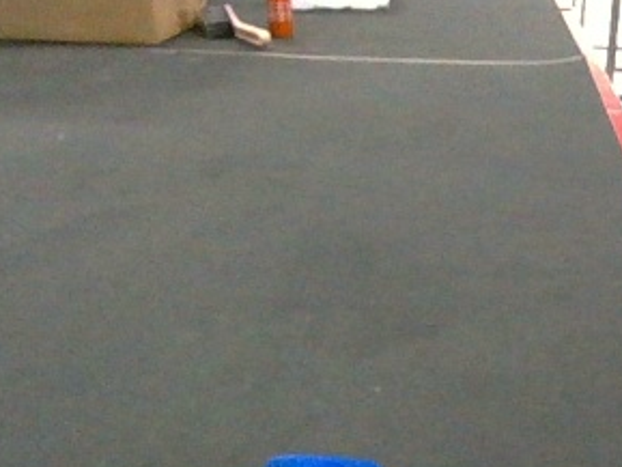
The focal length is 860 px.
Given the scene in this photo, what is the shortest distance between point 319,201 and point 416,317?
26.8 cm

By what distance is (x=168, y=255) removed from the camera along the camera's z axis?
74.8cm

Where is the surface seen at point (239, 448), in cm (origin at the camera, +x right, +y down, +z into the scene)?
(-3.9, 11.9, 47.7)

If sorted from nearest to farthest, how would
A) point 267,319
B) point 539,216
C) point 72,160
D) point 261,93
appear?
1. point 267,319
2. point 539,216
3. point 72,160
4. point 261,93

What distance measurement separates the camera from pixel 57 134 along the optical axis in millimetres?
1089

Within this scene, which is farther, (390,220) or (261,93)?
(261,93)

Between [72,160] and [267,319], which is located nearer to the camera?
[267,319]

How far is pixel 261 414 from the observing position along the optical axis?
50.9cm

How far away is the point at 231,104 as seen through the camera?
119.8 centimetres

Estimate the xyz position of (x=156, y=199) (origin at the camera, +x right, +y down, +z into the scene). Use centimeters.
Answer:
(-14.7, -3.1, 88.0)

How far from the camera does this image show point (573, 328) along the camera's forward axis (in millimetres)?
588

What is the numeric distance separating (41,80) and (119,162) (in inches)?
17.36

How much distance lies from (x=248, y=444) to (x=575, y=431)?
0.185m

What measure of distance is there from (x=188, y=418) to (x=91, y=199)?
1.387 ft

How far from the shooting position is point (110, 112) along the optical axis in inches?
46.36

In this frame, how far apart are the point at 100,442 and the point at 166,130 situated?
0.649 metres

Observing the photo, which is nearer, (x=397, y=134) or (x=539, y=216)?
(x=539, y=216)

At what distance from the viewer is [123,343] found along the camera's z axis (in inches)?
23.80

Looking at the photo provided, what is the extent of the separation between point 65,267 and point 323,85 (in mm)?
651

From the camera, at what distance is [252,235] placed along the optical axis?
0.783 meters

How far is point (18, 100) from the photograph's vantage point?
1251mm

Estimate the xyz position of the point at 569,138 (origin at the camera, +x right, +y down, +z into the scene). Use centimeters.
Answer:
(30.7, -11.5, 101.5)

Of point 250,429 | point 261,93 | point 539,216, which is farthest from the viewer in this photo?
point 261,93
